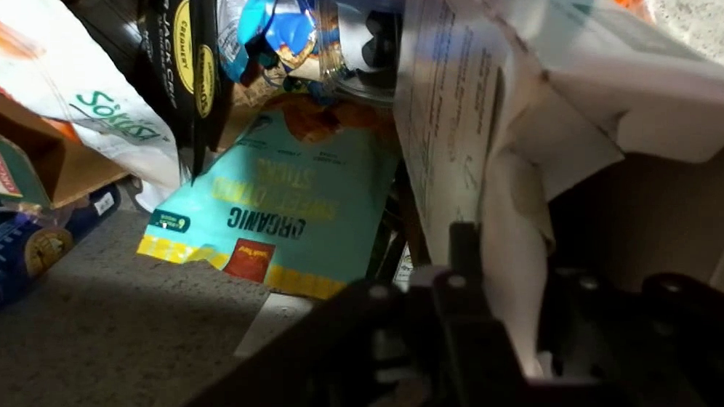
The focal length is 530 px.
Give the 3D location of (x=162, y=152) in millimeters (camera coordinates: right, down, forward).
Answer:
(-208, -54, 564)

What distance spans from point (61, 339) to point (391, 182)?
0.529 meters

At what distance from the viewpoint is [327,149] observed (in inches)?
22.53

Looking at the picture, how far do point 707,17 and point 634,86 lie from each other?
22.00 inches

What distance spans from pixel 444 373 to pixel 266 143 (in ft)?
1.688

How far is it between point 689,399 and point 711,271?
0.085m

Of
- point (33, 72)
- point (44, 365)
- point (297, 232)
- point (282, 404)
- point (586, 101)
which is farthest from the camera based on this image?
point (44, 365)

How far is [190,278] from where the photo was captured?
2.662ft

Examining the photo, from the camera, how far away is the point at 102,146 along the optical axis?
21.84 inches

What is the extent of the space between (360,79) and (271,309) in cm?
35.9

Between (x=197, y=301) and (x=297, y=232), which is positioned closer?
(x=297, y=232)

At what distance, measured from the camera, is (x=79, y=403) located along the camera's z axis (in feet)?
2.226

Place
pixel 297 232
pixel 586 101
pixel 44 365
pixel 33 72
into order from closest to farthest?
pixel 586 101 < pixel 33 72 < pixel 297 232 < pixel 44 365

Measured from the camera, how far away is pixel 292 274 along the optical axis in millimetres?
525

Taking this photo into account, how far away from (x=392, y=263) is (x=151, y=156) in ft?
0.910

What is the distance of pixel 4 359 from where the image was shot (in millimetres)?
735

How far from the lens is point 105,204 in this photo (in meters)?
0.917

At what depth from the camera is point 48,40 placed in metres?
0.423

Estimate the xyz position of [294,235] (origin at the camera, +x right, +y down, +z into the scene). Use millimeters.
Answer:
(-67, 32, 540)

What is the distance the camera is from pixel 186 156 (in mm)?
554

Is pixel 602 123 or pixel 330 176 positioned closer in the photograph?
pixel 602 123

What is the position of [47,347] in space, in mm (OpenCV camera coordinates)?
(-427, 196, 743)

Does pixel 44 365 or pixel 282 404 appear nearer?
pixel 282 404
